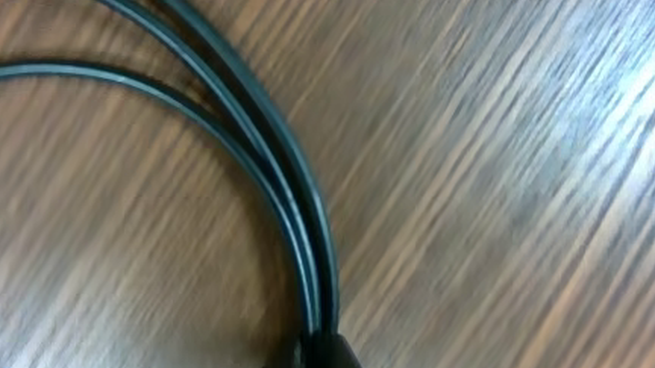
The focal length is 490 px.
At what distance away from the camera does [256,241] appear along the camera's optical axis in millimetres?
98

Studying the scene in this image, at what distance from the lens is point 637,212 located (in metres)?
0.11

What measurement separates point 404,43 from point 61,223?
0.08 m

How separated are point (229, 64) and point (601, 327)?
0.10m

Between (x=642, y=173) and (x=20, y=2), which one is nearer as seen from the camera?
(x=20, y=2)

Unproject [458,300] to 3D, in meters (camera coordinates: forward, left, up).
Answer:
(0.105, -0.028, -0.025)

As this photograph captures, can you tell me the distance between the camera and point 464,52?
0.10 metres

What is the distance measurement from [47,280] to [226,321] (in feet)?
0.12

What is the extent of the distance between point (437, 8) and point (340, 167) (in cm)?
3.8

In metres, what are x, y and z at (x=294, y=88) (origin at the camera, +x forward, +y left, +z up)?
(0.097, 0.006, 0.019)

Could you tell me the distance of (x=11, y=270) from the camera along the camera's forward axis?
0.09 meters

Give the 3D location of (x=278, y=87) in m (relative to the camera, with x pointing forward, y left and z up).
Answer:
(0.096, 0.010, 0.019)

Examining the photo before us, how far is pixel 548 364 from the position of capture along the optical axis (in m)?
0.11

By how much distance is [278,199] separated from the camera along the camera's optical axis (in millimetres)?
95

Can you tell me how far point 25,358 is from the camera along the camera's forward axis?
0.307 feet

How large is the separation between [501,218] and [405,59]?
1.54 inches

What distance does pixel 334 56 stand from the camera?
0.10 metres

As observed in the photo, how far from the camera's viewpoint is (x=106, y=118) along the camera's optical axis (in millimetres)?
92

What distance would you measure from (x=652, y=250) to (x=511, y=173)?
38 millimetres
